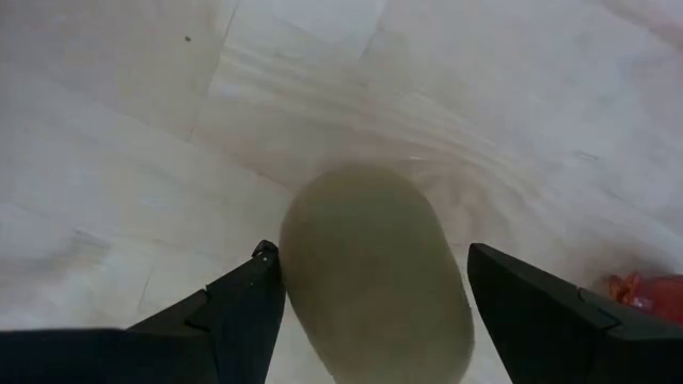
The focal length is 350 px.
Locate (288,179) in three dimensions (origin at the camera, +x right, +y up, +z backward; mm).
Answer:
(-18, 5, -113)

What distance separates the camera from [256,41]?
0.325ft

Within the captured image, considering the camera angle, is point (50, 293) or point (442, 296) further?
point (50, 293)

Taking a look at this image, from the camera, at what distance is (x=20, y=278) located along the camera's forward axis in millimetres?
125

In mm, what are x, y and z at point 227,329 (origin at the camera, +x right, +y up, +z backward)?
(-22, -25, -65)

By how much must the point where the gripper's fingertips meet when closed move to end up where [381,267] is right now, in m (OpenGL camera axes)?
(0.000, -0.001, 0.012)

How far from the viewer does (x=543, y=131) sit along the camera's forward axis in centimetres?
10.8

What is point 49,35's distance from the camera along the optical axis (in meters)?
0.098

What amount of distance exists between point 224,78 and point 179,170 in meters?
0.033

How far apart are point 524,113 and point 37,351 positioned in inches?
4.73

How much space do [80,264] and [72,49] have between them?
0.073m

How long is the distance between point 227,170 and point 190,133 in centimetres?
1.6

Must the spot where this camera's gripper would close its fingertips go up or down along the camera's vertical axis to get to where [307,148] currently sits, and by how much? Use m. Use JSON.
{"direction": "up", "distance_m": 0.034}

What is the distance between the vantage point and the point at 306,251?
102 mm

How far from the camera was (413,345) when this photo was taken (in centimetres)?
9.7

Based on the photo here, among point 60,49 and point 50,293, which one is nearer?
point 60,49

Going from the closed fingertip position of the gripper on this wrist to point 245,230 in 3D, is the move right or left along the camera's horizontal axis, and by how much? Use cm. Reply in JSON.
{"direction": "left", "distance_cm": 4.4}

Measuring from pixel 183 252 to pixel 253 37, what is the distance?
2.99 inches

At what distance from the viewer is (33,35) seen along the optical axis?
9.8cm

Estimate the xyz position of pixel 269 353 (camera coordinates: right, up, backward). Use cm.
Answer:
(-1.9, -4.1, -8.9)

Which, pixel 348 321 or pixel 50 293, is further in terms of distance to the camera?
pixel 50 293

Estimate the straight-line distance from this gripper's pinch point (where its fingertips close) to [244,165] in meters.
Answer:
0.051

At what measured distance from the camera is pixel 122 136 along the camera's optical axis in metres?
0.108

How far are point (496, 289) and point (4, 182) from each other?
156 millimetres

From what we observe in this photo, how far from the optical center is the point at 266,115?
0.106 metres
